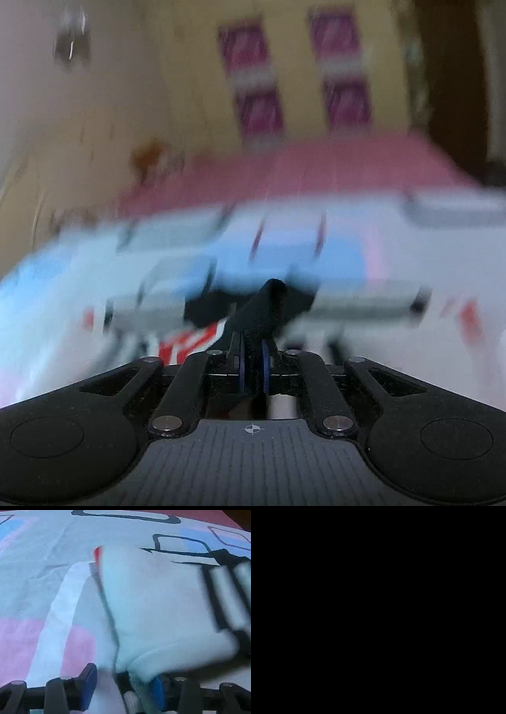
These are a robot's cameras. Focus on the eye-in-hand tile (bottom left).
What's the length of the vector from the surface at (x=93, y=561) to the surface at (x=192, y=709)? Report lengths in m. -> About 0.246 meters.
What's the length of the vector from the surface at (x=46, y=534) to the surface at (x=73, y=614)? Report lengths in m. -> About 0.220 meters.
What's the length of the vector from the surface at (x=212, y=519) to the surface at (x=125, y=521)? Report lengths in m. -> About 1.349 meters.
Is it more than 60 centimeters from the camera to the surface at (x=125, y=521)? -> no
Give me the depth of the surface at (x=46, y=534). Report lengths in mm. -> About 348 millimeters.
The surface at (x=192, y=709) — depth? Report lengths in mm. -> I'd say 73 millimeters.
